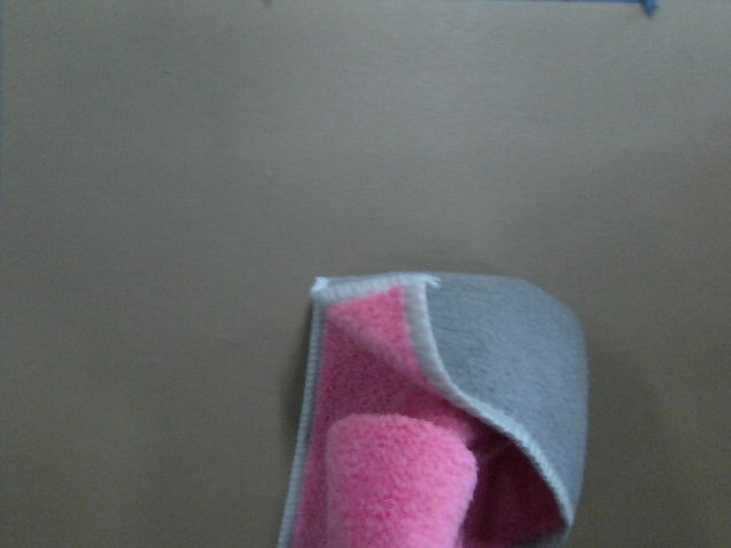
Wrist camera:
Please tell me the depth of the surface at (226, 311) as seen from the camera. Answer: 25.0 cm
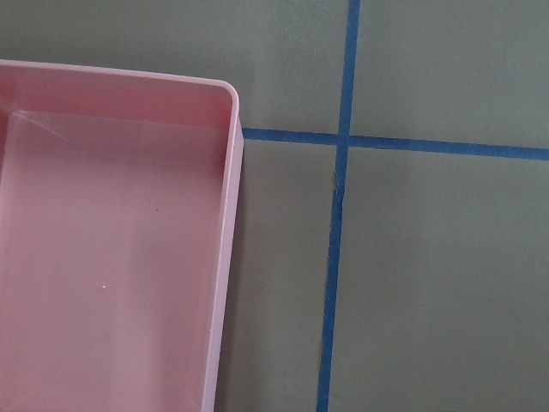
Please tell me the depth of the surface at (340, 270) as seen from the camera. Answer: 35.9 cm
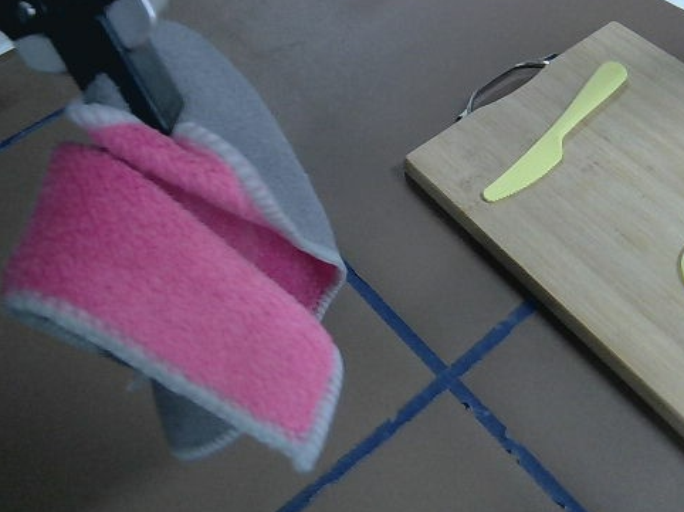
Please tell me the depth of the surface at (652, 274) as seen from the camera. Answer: 44.9 cm
